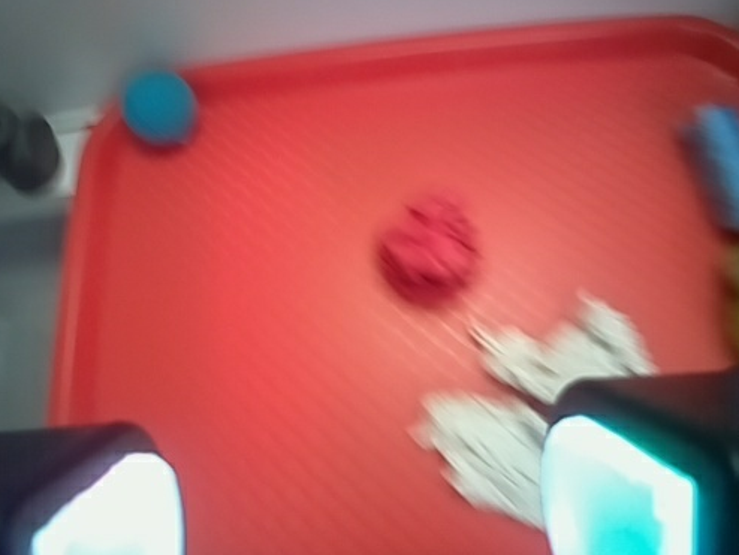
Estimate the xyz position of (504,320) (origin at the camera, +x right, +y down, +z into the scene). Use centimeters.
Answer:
(7.3, 2.3, 26.6)

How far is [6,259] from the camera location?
315mm

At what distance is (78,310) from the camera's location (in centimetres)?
27.4

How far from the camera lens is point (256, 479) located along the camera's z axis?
0.831ft

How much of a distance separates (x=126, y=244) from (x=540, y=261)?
0.24 meters

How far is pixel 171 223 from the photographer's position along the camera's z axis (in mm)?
297

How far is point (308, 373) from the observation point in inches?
10.49

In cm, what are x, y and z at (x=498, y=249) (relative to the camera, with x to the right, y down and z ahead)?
(7.3, -1.6, 27.9)

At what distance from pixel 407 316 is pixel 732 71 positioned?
267 mm

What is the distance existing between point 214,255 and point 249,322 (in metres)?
0.05

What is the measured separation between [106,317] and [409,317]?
175mm

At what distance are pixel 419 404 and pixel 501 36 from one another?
236 mm

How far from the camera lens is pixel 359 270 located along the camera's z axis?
28.0 centimetres

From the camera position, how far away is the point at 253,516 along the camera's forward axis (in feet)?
0.81

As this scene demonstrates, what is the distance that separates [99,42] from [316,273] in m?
0.22

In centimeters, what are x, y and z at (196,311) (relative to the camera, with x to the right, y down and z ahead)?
(-9.8, 2.0, 28.1)

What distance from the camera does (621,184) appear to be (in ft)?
0.93

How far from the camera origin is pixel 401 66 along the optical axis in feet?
1.02
